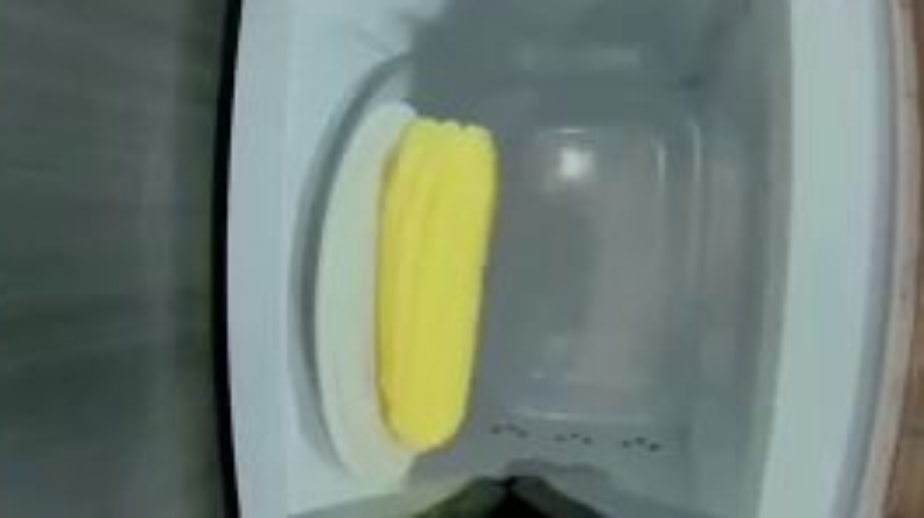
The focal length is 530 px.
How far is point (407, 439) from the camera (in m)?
0.233
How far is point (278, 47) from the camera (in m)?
0.181
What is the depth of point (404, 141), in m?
0.225
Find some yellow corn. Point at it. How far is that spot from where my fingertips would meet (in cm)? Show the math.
Where the fingertips would meet: pixel (548, 475), depth ~ 11.0 cm
Yellow corn: pixel (435, 204), depth ~ 22.6 cm
Ahead = object depth - fingertip depth = 22.6 - 11.0 = 11.6 cm
Right of the fingertips ~ -4.1 cm
Down from the fingertips ~ -6.6 cm
Total distance = sqrt(ahead**2 + right**2 + down**2) = sqrt(11.6**2 + (-4.1)**2 + (-6.6)**2) = 14.0 cm
